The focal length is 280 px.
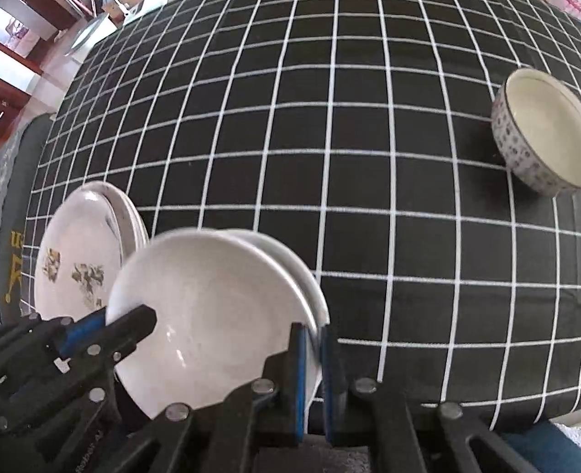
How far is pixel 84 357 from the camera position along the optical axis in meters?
0.091

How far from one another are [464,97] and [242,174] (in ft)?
0.689

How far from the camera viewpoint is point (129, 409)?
20.3 cm

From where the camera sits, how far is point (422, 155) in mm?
193

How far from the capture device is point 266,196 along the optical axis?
21.7cm

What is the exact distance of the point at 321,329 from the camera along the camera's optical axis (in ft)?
0.392

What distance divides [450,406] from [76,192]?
1.048 feet

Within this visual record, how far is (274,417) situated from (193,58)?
0.357 m

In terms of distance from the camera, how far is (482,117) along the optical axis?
186mm

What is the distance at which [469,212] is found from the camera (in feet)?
0.583

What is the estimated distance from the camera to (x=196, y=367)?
0.156 metres

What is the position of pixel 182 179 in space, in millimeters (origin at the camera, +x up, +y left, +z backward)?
(53, 99, -240)

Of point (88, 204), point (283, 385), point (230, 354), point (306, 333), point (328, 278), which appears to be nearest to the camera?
point (283, 385)

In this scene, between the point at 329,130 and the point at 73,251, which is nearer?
the point at 329,130

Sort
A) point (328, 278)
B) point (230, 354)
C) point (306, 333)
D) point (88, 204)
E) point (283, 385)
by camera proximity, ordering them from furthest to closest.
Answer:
point (88, 204)
point (328, 278)
point (230, 354)
point (306, 333)
point (283, 385)

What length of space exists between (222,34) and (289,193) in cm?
24.2

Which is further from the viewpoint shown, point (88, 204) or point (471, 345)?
point (88, 204)

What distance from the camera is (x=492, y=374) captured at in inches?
5.95

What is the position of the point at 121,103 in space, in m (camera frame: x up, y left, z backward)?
(0.182, 0.229, -0.294)

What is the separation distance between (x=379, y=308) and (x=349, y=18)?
11.72 inches

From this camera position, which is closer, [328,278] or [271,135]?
[328,278]

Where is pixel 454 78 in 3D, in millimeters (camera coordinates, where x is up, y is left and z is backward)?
(152, -148, -197)

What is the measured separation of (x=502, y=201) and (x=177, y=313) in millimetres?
249
